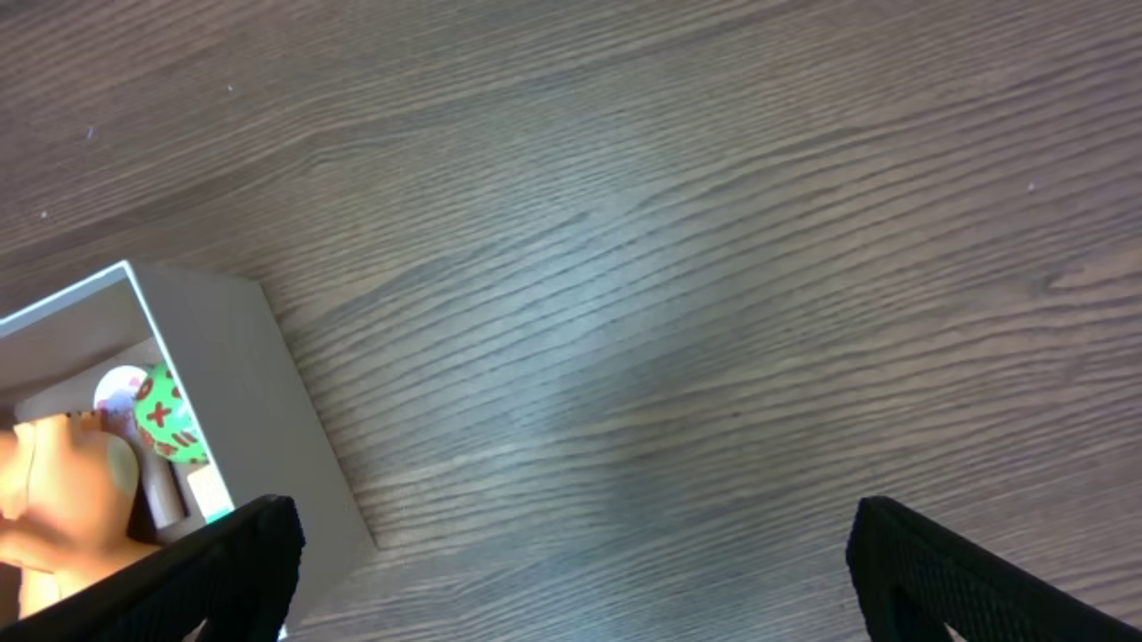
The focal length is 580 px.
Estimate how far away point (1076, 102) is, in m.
0.33
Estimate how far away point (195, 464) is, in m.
0.36
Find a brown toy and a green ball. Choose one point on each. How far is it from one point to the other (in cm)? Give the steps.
Brown toy: pixel (68, 469), depth ≈ 30.3 cm
Green ball: pixel (168, 428), depth ≈ 29.7 cm
Offset in the image plane ≈ 6.2 cm
Depth offset = 30.3 - 29.7 = 0.6 cm
Straight-line distance = sqrt(offset in the image plane^2 + depth offset^2) = sqrt(6.2^2 + 0.6^2) = 6.2 cm
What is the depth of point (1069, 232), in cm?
33.2
